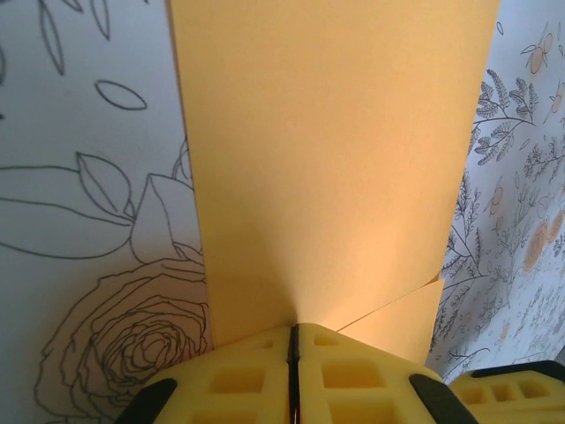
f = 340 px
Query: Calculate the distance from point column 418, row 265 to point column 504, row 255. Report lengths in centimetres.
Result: 10.1 cm
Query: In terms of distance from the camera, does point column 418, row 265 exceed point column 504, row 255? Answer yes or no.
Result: no
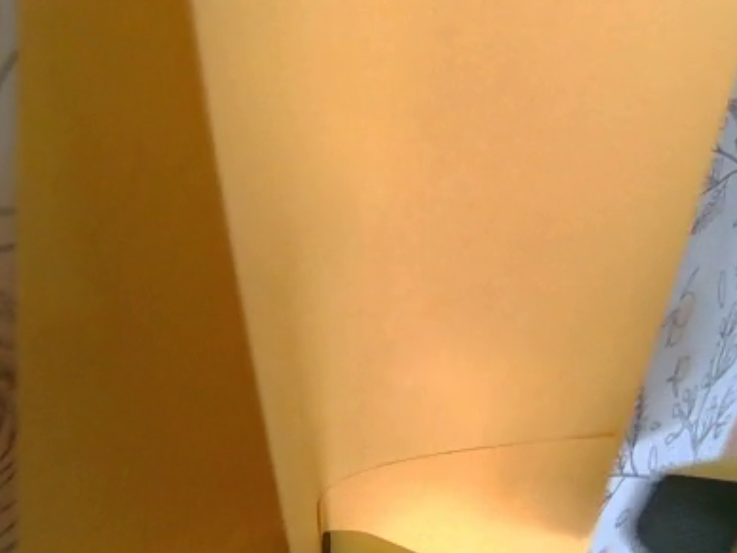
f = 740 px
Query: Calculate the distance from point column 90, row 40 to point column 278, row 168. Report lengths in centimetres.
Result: 2.4 cm
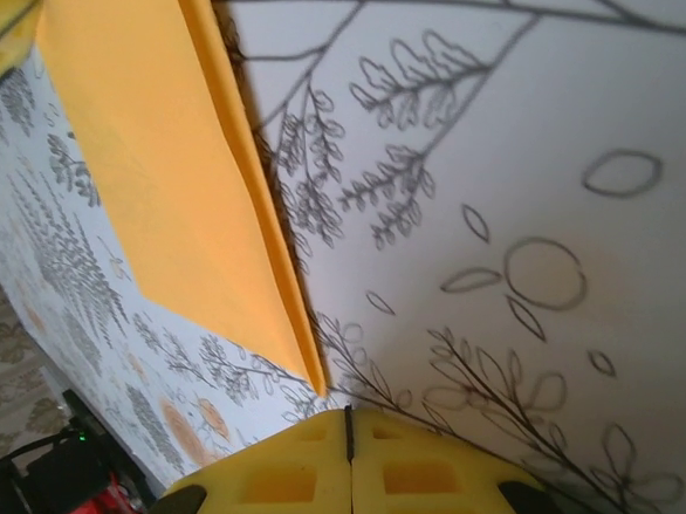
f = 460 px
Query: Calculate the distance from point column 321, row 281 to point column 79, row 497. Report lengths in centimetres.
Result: 47.8 cm
